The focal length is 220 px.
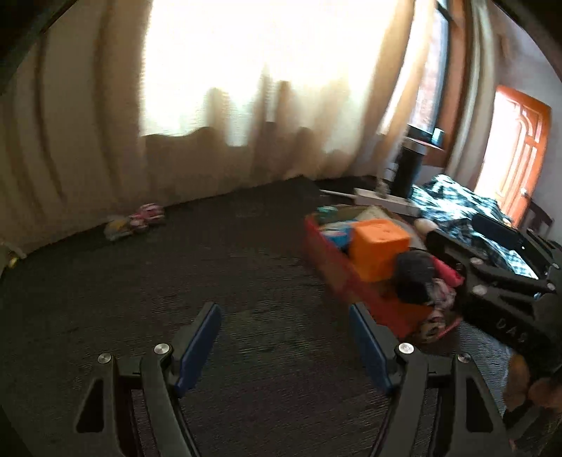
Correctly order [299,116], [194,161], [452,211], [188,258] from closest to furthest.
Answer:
[188,258] < [194,161] < [299,116] < [452,211]

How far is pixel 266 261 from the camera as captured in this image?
0.317 metres

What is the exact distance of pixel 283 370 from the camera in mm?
197

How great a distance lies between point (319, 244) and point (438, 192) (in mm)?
753

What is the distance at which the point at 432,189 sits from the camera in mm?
704

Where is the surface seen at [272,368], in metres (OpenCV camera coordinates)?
(-0.012, 0.125, 0.198)

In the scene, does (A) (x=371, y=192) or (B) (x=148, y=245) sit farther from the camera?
(A) (x=371, y=192)

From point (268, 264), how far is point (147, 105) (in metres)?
0.349

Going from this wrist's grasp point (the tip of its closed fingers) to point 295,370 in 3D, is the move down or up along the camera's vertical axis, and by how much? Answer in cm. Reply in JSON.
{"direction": "down", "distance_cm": 9.3}

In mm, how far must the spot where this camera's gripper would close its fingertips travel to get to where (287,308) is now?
134

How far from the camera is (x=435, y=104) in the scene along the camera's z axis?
2.676 ft

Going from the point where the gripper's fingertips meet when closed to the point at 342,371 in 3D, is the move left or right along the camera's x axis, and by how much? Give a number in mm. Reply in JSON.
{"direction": "right", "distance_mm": 63}

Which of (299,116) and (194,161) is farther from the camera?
(299,116)

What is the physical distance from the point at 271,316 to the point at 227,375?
8.8cm

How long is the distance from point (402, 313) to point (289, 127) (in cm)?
42.1

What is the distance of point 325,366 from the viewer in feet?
0.665

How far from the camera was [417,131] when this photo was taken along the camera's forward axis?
86.2cm

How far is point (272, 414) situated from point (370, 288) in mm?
163

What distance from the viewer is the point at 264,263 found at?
0.313 meters

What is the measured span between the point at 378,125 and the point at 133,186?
60.2 cm

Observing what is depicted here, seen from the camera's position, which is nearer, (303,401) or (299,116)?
(303,401)

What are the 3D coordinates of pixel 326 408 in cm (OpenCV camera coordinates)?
(4.1, 15.8, 16.6)

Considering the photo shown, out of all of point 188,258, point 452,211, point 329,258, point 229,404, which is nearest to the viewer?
point 229,404

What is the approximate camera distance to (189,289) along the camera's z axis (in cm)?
26.1

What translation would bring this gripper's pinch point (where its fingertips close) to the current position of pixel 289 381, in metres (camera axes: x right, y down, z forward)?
(0.006, 0.100, 0.057)

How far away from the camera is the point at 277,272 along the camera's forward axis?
0.302 meters

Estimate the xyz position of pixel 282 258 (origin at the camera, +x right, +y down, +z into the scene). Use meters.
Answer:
(-0.003, 0.017, 0.325)
